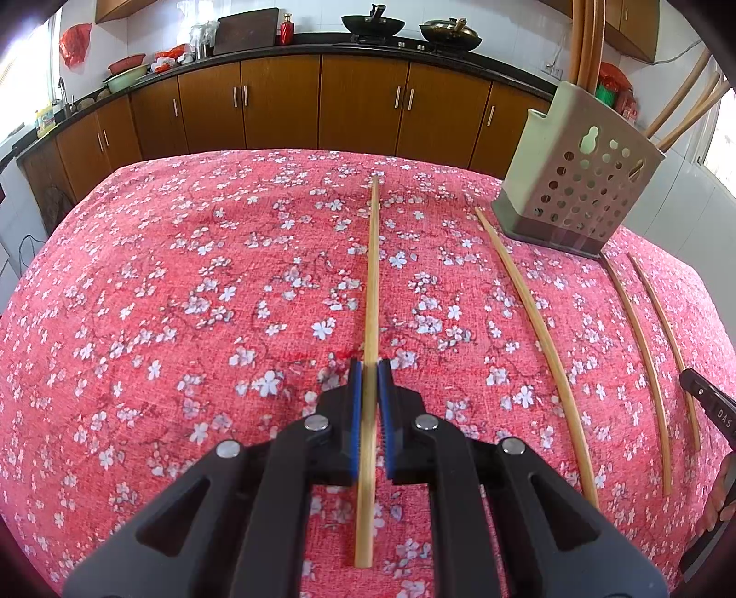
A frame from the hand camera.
<question>How far does the camera sit from the spot at pixel (427, 148) (m)? Reply in plain English.</question>
<answer>Roughly 1.203 m from the viewpoint.</answer>
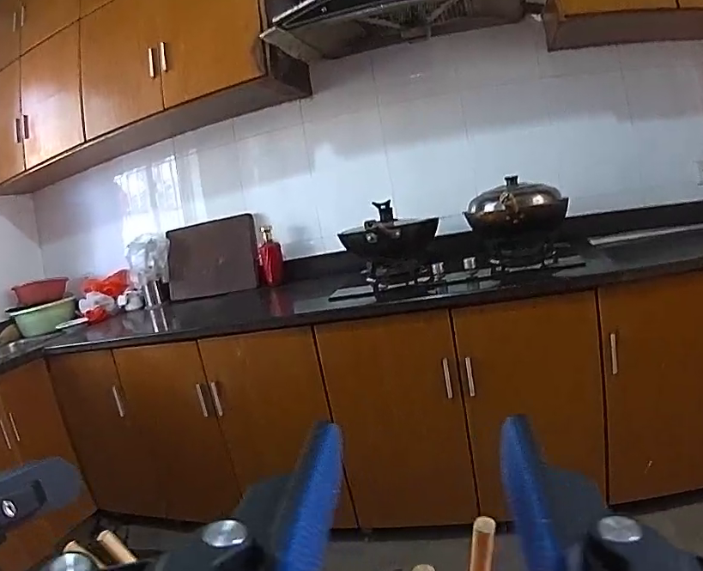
<question>How far does the camera sit from the spot at pixel (312, 104) (m)? Reply in plain English.</question>
<answer>Roughly 1.938 m from the viewpoint.</answer>
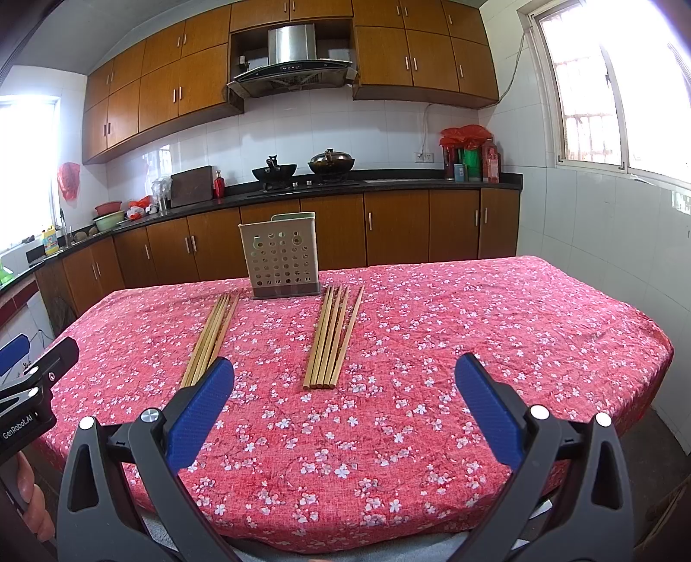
<question>How far does the camera sit from the spot at pixel (285, 154) (m)? Reply in plain English.</question>
<answer>Roughly 1.913 m from the viewpoint.</answer>
